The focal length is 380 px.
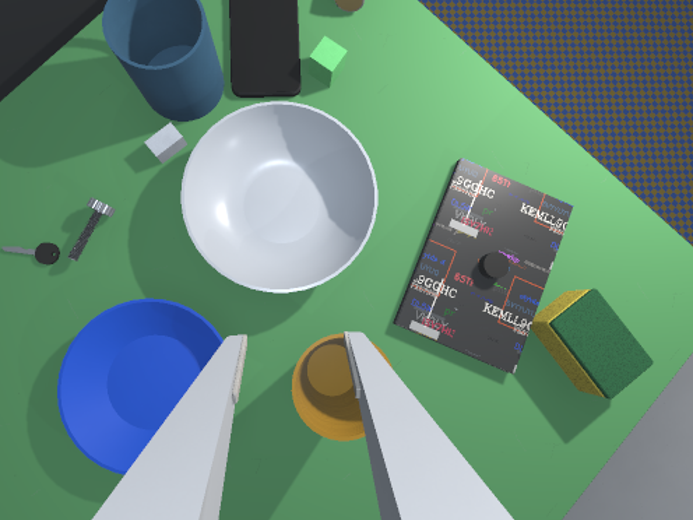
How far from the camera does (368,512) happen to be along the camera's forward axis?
0.363m

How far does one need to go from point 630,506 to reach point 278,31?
0.653 m

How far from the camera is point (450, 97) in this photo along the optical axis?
0.439 m

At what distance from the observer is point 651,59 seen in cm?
124.9

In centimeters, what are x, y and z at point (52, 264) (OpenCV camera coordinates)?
(-29.5, 0.5, 35.1)

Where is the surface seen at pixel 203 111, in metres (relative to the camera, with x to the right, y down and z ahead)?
(-0.151, -0.152, 0.387)

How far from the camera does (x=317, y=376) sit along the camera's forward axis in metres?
0.371

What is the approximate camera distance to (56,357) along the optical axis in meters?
0.340

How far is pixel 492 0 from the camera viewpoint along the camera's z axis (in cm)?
120.3

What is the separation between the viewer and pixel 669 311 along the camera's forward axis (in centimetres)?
44.0

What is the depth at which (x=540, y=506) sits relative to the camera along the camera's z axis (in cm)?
38.9

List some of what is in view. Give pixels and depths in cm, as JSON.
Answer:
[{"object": "book", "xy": [456, 252], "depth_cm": 40.3}, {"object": "block", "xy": [166, 143], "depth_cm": 36.8}, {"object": "bolt", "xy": [90, 225], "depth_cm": 34.7}, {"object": "plate", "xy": [130, 376], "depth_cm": 34.4}, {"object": "bowl", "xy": [278, 196], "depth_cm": 39.1}, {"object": "cap", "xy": [493, 264], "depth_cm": 39.4}]
